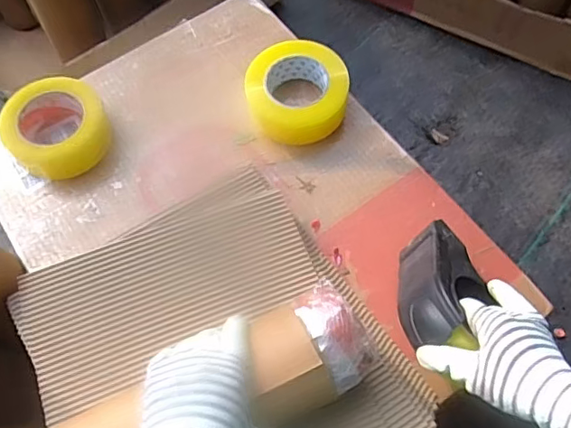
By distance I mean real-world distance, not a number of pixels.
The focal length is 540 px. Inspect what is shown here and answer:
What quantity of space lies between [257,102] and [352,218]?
190mm

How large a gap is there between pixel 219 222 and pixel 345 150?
0.626 feet

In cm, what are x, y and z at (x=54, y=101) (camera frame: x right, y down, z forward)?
(-30.3, -14.8, 70.7)

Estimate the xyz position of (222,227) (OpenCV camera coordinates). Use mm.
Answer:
(-72, 16, 622)

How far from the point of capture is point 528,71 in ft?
3.492

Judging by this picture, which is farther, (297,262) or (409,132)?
(409,132)

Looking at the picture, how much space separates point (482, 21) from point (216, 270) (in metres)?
0.769

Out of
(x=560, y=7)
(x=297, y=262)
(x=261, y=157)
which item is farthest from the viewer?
(x=560, y=7)

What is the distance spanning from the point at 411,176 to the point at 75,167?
16.71 inches

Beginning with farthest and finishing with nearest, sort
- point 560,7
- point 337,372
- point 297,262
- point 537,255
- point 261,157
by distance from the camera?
point 560,7
point 537,255
point 261,157
point 297,262
point 337,372

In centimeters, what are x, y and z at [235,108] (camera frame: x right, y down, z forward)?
(-6.7, -14.1, 72.3)

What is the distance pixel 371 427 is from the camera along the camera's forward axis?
1.692 ft

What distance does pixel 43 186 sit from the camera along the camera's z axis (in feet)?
2.257

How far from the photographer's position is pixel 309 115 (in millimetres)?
682

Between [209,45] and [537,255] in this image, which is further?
[537,255]

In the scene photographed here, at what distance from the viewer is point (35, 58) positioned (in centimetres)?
110.7

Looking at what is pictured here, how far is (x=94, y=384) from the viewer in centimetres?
57.7

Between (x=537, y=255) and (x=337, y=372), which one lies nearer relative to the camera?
(x=337, y=372)

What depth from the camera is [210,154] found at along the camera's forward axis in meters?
0.704

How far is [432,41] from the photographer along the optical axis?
3.656 ft

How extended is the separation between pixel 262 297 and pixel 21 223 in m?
0.322

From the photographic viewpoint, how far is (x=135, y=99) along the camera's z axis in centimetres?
74.2

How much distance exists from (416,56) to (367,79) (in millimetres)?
131
